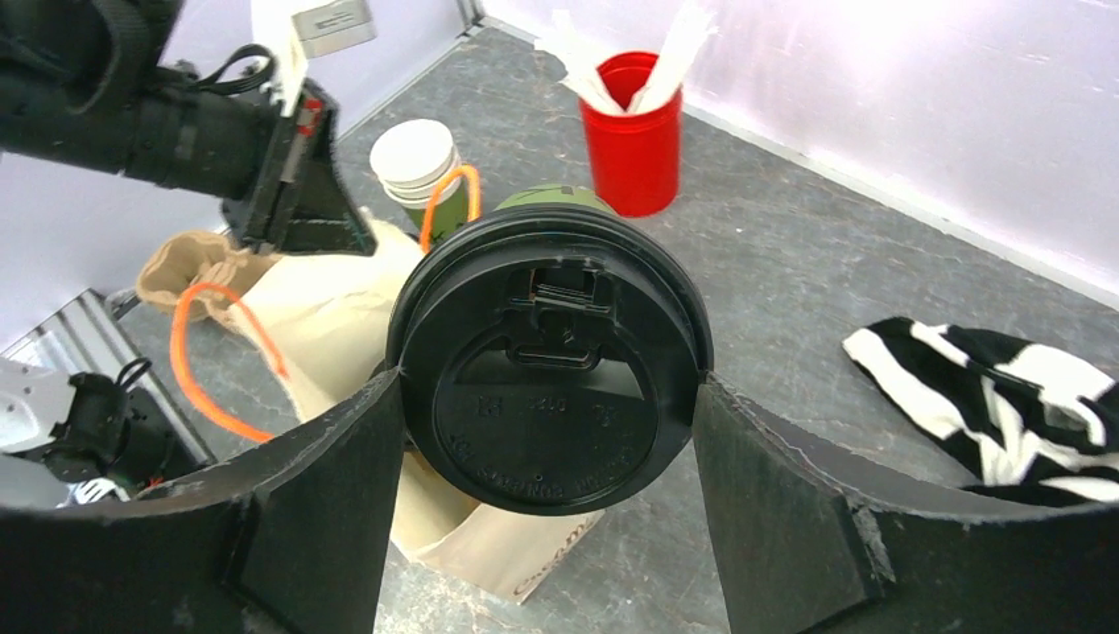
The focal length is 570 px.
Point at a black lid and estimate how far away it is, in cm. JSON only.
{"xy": [549, 350], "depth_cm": 13.9}
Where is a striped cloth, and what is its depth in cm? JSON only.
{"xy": [1008, 402], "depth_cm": 48.4}
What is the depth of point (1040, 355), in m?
0.475
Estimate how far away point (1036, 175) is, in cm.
54.0
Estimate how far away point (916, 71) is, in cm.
55.0
